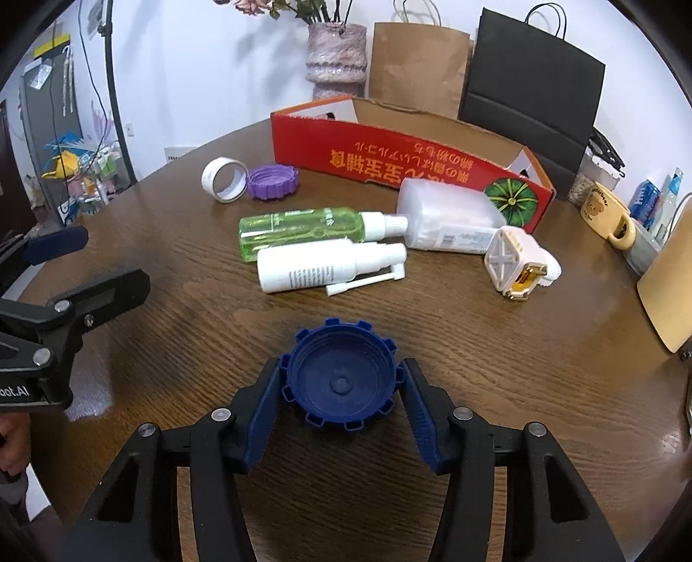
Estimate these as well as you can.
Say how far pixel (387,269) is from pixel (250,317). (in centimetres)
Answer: Roughly 9.8 cm.
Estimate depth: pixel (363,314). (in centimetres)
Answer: Roughly 16.2 cm.
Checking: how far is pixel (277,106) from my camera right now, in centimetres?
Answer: Roughly 60.3 cm.
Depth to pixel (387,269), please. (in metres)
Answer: Roughly 0.185 m.
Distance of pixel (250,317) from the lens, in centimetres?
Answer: Roughly 15.6 cm.
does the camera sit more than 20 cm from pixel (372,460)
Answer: Nope.
